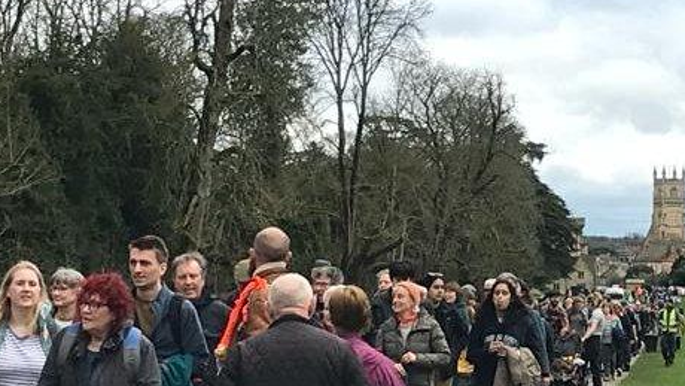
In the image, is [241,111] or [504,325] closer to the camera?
[504,325]

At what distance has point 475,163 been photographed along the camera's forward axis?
69038mm

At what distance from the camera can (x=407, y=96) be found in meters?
69.3

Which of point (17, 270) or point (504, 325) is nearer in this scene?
point (17, 270)

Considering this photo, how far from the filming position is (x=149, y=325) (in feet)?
29.5

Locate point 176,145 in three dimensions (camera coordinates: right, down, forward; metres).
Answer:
(-5.46, -1.56, 52.35)

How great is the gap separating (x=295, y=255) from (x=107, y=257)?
7.59 m

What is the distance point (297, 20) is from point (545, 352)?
41.5 m

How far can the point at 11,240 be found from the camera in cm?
4715

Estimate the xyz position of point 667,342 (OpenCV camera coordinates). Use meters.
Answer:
(8.57, 3.92, 40.43)

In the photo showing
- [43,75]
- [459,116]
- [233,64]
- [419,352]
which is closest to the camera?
[419,352]

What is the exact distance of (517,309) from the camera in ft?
45.7

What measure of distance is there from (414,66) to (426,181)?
489 cm

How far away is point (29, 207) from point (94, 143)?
21.1 feet

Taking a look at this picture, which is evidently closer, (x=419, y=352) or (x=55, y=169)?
(x=419, y=352)

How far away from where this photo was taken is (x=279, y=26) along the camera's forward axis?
54.8m

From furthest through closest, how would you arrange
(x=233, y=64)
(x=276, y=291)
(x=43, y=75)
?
(x=43, y=75), (x=233, y=64), (x=276, y=291)

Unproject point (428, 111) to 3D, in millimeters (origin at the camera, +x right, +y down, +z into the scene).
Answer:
(3834, -3663, 69851)

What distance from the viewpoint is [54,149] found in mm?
52132

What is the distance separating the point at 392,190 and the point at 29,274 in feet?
179

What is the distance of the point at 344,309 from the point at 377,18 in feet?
155

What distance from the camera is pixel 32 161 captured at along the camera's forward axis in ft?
154

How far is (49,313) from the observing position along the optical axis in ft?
29.7
